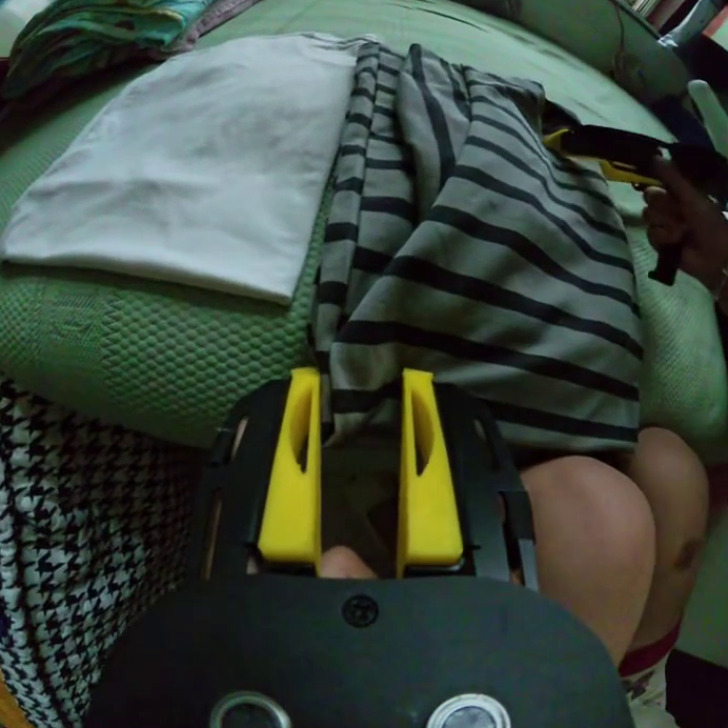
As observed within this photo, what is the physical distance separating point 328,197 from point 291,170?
1.66 inches

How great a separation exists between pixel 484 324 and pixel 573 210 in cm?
16.6

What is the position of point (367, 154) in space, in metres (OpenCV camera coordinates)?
(0.002, -0.167, 0.203)

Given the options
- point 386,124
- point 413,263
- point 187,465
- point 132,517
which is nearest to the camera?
point 413,263

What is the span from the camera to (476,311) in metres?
0.178

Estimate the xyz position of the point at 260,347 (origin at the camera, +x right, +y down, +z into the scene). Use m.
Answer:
(-0.072, -0.012, 0.198)

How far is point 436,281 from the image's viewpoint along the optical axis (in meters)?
0.170

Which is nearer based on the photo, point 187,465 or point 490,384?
point 490,384

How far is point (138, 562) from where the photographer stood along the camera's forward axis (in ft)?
1.110

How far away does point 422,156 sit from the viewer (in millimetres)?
190

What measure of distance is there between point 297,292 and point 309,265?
2.5cm

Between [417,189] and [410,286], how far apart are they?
3.62 inches

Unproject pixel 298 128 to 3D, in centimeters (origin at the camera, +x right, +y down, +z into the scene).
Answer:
(-6.2, -22.3, 22.6)

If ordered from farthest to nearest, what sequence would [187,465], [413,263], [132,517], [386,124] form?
1. [187,465]
2. [132,517]
3. [386,124]
4. [413,263]

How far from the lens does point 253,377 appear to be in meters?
0.200

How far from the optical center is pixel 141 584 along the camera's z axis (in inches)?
12.98

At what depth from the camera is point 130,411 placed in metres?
0.198

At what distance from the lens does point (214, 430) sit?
21.2cm

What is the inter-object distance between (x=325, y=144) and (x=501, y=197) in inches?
6.37

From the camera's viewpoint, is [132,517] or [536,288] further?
[132,517]

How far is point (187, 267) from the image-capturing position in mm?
183

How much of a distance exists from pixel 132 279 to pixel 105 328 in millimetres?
43

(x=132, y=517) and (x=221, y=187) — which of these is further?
(x=132, y=517)
